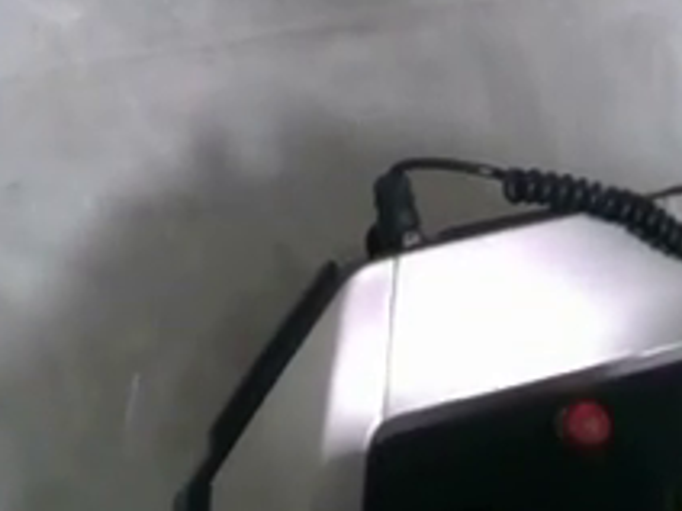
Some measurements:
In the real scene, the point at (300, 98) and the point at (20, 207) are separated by 23.7 centimeters, point to point.
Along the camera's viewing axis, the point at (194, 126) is 83.2 centimeters out.
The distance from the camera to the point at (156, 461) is 83.2 centimeters.
